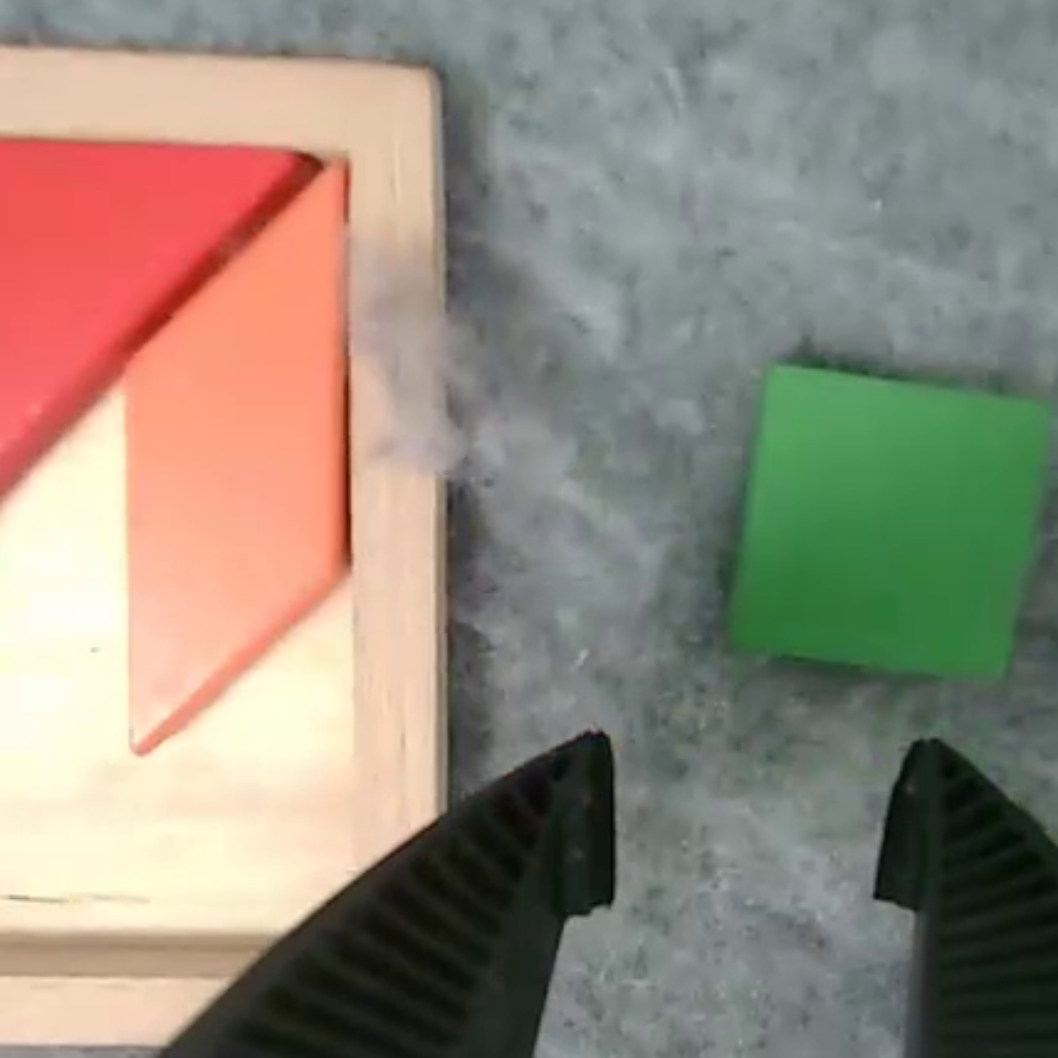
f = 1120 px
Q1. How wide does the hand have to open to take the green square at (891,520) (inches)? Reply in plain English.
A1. The width across the green square at (891,520) works out to 1.5in.

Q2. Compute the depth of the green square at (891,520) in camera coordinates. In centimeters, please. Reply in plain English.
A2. Seen from the camera, the green square at (891,520) lies at a depth of 14.5cm.

